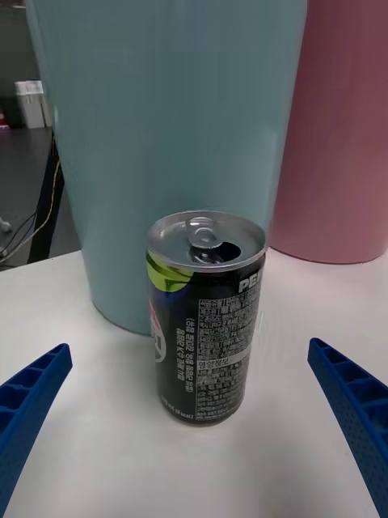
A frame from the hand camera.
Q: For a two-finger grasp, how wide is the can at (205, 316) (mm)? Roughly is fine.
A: ~49 mm.
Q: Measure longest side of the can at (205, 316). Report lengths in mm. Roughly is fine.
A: ~110 mm.
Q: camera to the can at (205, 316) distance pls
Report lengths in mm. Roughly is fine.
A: ~128 mm.
